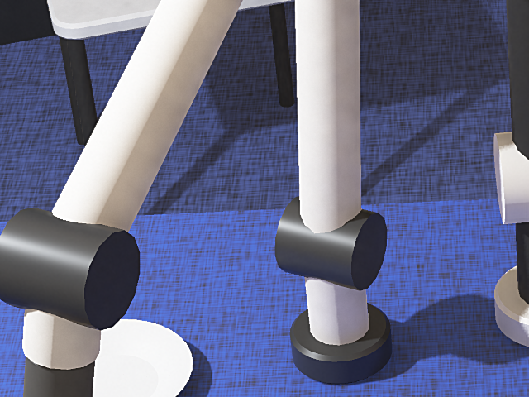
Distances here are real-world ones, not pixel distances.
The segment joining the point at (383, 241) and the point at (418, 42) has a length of 2.11 meters.
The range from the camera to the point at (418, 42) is 4.14 meters.
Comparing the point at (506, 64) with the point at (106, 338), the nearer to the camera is the point at (106, 338).
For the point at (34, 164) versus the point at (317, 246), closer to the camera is the point at (317, 246).
